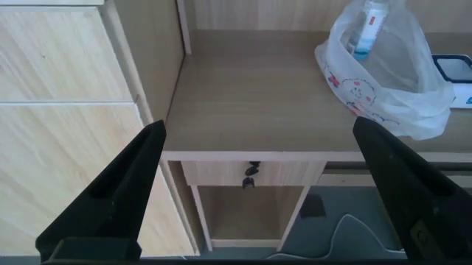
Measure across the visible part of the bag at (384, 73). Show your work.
Physical size ≈ 21.5 cm
Opposite edges: (339, 99), (429, 49)
Size in the image = √((429 − 339)² + (99 − 49)²) = 103 px
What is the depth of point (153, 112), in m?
0.411
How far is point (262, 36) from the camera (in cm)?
70.1
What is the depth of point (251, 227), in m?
0.911
